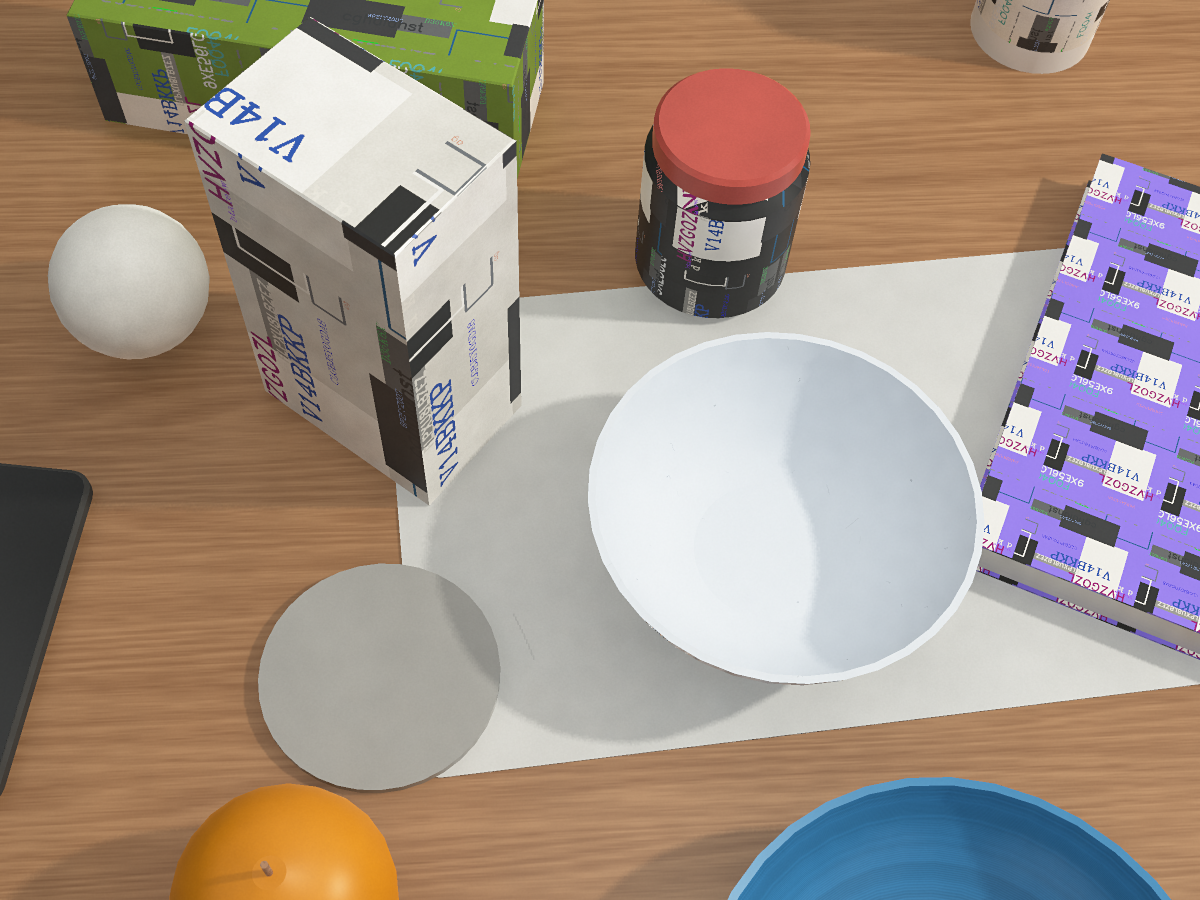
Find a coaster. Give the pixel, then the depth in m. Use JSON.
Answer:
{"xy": [379, 678], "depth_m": 0.579}

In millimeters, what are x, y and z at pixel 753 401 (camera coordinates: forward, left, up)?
(626, -66, 21)

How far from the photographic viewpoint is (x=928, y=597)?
22.64 inches

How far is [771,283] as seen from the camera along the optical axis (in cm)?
66.5

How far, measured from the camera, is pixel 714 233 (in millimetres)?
617

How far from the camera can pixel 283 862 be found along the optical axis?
0.477 meters

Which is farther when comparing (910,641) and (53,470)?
(53,470)

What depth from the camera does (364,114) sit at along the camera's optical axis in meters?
0.502

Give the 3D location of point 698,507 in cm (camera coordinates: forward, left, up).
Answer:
(62.2, -4.2, -2.4)

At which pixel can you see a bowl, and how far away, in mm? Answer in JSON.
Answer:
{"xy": [786, 508], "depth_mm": 624}

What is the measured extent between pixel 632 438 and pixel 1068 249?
0.235 meters

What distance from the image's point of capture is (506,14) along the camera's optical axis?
67.3cm

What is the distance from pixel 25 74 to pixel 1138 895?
630 mm

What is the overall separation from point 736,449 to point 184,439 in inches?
9.41

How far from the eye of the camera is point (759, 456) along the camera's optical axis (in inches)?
24.91

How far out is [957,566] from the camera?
0.570 meters

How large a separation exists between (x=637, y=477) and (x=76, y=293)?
9.61 inches

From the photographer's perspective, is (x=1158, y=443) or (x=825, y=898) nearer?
(x=825, y=898)

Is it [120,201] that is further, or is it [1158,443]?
[120,201]
